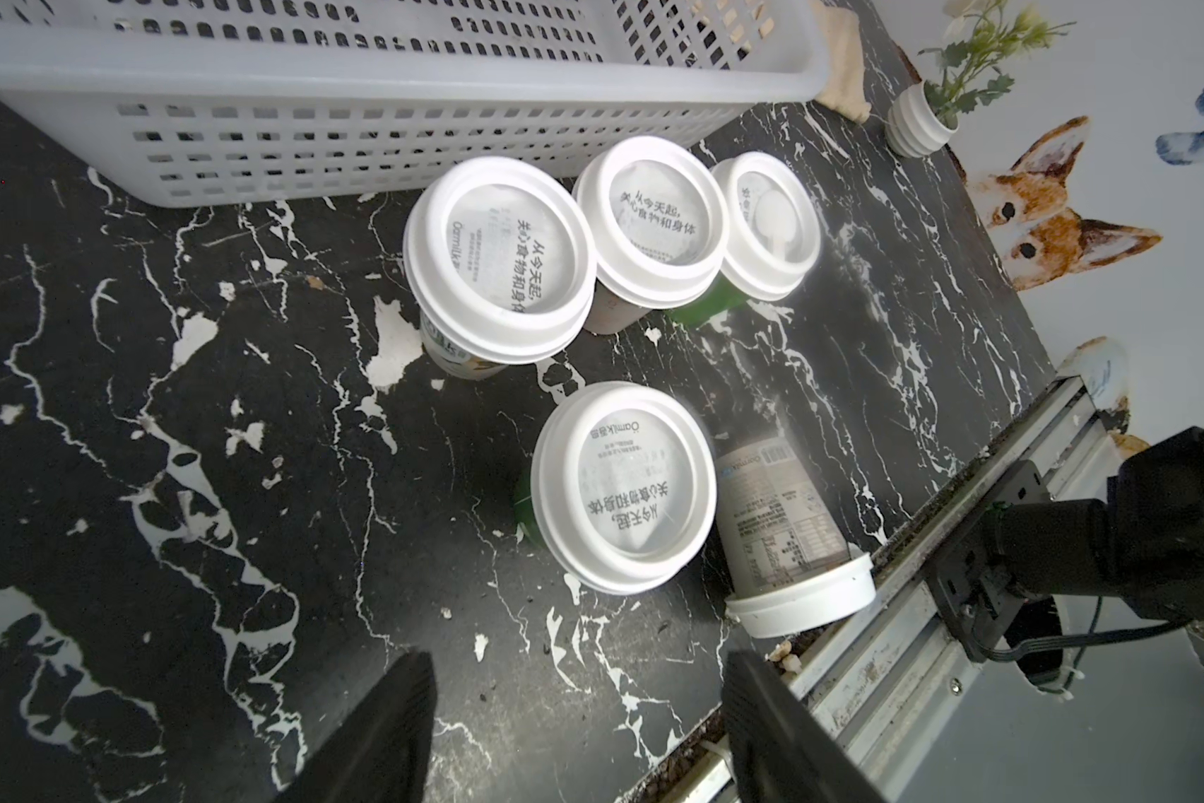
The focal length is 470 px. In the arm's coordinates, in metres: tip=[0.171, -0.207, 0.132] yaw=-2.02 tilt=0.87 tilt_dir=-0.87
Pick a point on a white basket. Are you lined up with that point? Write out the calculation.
White basket: at (172, 63)
Going straight down, the gripper lands at: (455, 620)
Gap right in the image ≈ -0.096 m
Gap up in the image ≈ 0.123 m
Image right, in the arm's axes = (cos(yaw), sin(yaw)) = (cos(-2.02), sin(-2.02)) = (-0.434, -0.901)
Image up, in the arm's axes = (-sin(yaw), cos(yaw)) = (0.901, -0.434)
Move = gap right · image right + gap up · image up = -0.096 · (-0.434, -0.901) + 0.123 · (0.901, -0.434) = (0.152, 0.033) m
New position = tip + move = (0.171, -0.207) + (0.152, 0.033) = (0.323, -0.174) m
Distance to move = √(0.152² + 0.033²) = 0.156 m
Lined up (within 0.02 m)? 0.156 ≥ 0.02, so no
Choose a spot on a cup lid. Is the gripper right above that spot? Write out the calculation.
Cup lid: at (624, 478)
Going straight down, the gripper lands at: (455, 620)
Gap right in the image ≈ 0.043 m
Gap up in the image ≈ 0.049 m
Image right, in the arm's axes = (cos(yaw), sin(yaw)) = (cos(-2.02), sin(-2.02)) = (-0.434, -0.901)
Image up, in the arm's axes = (-sin(yaw), cos(yaw)) = (0.901, -0.434)
Move = gap right · image right + gap up · image up = 0.043 · (-0.434, -0.901) + 0.049 · (0.901, -0.434) = (0.025, -0.060) m
New position = tip + move = (0.171, -0.207) + (0.025, -0.060) = (0.196, -0.267) m
Distance to move = √(0.025² + (-0.060)²) = 0.065 m
Lined up (within 0.02 m)? 0.065 ≥ 0.02, so no
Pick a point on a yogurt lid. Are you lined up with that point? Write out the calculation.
Yogurt lid: at (648, 196)
Going straight down, the gripper lands at: (455, 620)
Gap right in the image ≈ 0.059 m
Gap up in the image ≈ 0.170 m
Image right, in the arm's axes = (cos(yaw), sin(yaw)) = (cos(-2.02), sin(-2.02)) = (-0.434, -0.901)
Image up, in the arm's axes = (-sin(yaw), cos(yaw)) = (0.901, -0.434)
Move = gap right · image right + gap up · image up = 0.059 · (-0.434, -0.901) + 0.170 · (0.901, -0.434) = (0.128, -0.127) m
New position = tip + move = (0.171, -0.207) + (0.128, -0.127) = (0.299, -0.334) m
Distance to move = √(0.128² + (-0.127)²) = 0.180 m
Lined up (within 0.02 m)? 0.180 ≥ 0.02, so no
